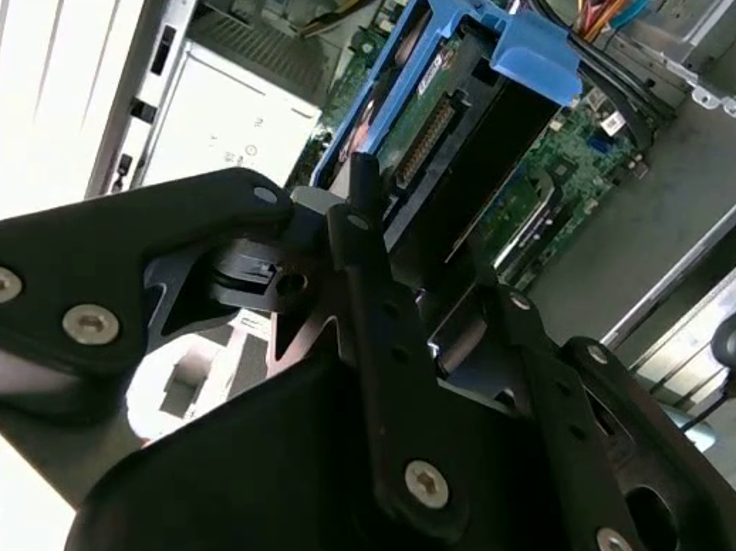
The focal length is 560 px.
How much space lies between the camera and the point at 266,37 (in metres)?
0.357

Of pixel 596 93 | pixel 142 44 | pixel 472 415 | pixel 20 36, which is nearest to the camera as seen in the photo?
pixel 472 415

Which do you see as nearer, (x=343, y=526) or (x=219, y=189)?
(x=343, y=526)

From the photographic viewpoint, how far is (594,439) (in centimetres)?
8.7

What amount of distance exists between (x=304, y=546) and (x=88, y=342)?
34mm

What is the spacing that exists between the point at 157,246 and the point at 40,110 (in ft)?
1.574

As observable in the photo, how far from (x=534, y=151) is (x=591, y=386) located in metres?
0.380

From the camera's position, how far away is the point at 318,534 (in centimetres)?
6.3

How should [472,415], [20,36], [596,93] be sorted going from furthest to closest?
[20,36] > [596,93] > [472,415]

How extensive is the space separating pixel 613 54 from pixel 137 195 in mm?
408

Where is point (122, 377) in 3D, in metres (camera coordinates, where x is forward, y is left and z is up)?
(0.067, 0.029, -0.012)

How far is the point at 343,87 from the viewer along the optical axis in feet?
1.435

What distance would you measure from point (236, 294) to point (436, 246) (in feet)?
0.168

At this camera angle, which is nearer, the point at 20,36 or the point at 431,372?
the point at 431,372

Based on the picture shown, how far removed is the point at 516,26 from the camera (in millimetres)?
114

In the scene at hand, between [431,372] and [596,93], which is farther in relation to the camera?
[596,93]

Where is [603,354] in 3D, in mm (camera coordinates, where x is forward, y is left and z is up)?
(121, -50, -17)

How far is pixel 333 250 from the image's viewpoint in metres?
0.104

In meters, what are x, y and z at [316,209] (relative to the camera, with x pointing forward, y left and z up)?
(0.121, 0.011, 0.014)

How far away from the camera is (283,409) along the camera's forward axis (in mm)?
75

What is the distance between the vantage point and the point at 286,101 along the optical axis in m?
0.302

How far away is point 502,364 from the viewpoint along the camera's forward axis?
10.7 cm

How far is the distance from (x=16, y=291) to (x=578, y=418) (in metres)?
0.082
